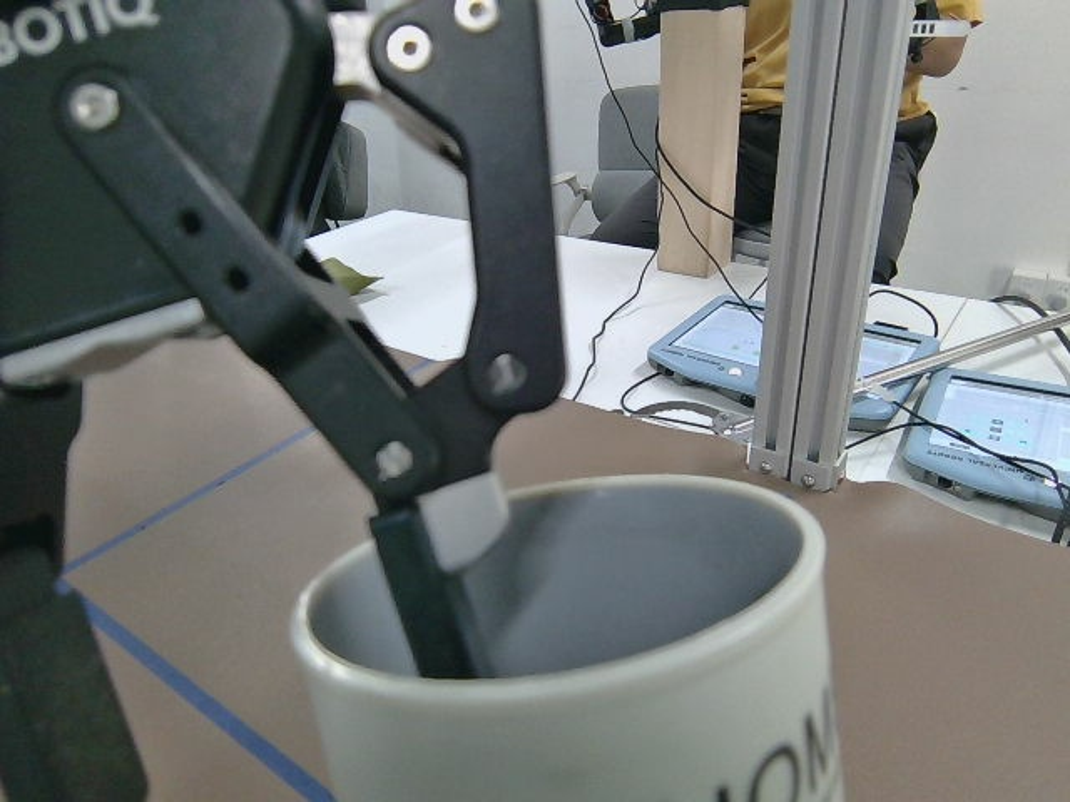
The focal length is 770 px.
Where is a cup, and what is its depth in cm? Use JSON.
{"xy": [647, 605], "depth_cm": 16.1}
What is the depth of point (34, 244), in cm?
11.3
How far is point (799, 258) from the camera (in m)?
0.509
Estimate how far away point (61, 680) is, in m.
0.140
